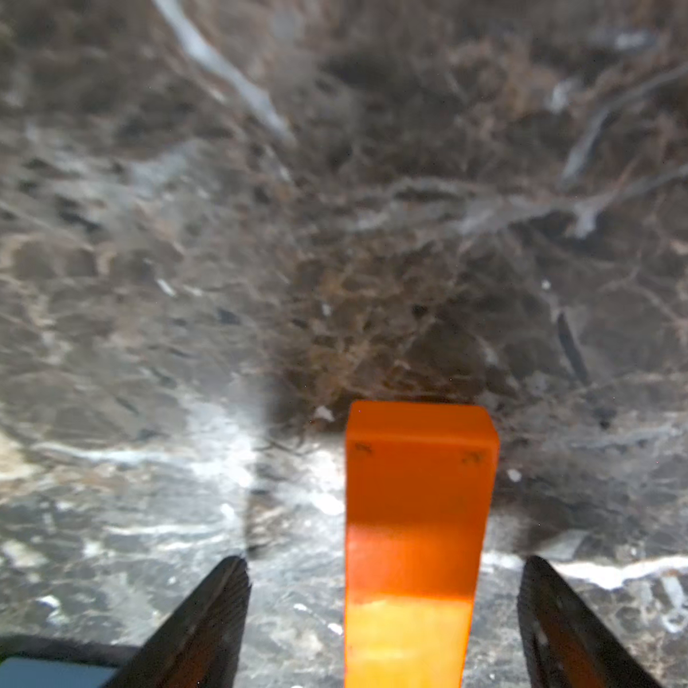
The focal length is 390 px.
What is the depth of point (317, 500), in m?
0.094
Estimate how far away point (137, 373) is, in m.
0.084
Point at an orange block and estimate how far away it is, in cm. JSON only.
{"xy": [417, 523], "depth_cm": 7.8}
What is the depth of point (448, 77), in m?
0.064
